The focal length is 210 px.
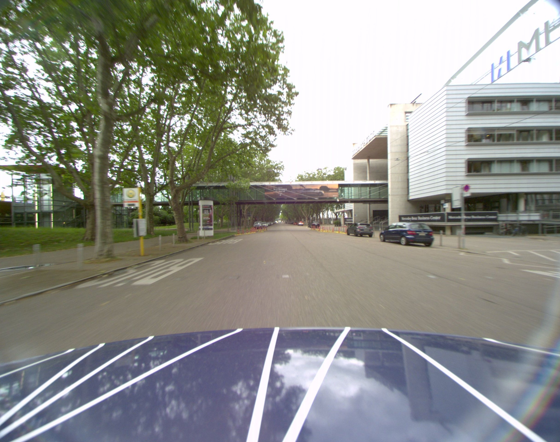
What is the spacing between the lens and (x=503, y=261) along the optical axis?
9134 mm

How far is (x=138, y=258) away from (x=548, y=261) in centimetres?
1851

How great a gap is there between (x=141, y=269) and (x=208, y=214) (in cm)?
1292

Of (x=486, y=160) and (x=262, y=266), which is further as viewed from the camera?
(x=486, y=160)

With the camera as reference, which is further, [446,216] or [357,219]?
[357,219]

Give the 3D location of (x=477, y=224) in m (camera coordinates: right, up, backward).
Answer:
(19.12, -0.35, -20.60)

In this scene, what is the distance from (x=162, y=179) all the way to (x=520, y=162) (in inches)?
1581

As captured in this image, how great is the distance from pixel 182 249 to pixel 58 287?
774 cm

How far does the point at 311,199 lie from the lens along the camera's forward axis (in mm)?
33674

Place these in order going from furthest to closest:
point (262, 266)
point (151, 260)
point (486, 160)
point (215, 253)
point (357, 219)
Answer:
point (357, 219) > point (486, 160) > point (215, 253) > point (151, 260) > point (262, 266)

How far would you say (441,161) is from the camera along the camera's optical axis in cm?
2127

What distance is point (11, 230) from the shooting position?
1536 centimetres

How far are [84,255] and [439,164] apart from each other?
1169 inches

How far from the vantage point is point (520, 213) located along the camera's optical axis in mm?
21502

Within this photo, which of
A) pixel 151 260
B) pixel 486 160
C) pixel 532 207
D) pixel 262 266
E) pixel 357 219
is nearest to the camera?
pixel 262 266

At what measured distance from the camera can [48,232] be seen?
1731 centimetres

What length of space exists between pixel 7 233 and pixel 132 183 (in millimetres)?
13746

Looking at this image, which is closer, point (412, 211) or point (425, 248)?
point (425, 248)

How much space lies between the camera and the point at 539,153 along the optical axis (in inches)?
810

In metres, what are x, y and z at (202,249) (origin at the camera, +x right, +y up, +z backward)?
(-5.06, -1.88, -13.57)

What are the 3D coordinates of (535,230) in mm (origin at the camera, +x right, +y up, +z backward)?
(25543, -992, -21327)

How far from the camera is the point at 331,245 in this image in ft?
45.0

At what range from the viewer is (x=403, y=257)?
9459 mm
